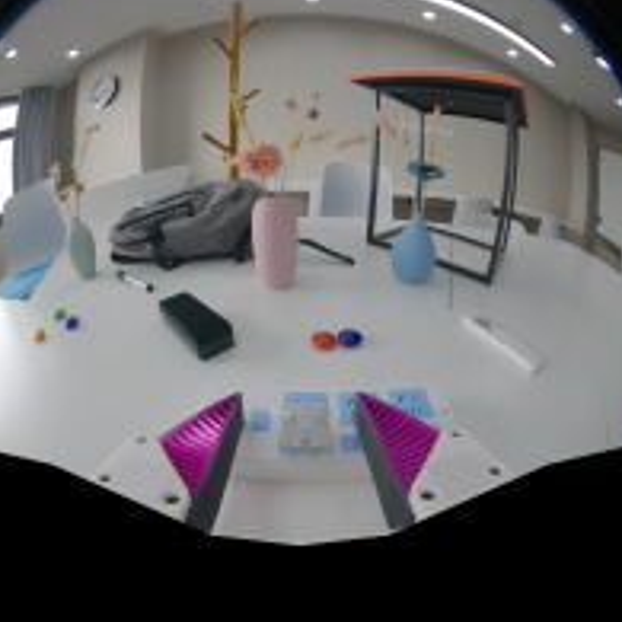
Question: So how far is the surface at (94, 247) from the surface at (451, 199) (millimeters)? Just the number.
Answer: 2470

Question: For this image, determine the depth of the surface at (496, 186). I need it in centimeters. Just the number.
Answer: 234

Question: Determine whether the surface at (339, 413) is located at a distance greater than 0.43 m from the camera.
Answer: No

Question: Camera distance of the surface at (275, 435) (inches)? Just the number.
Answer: 8

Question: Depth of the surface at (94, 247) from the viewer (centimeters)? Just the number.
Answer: 51

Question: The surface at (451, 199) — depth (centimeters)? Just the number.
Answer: 206

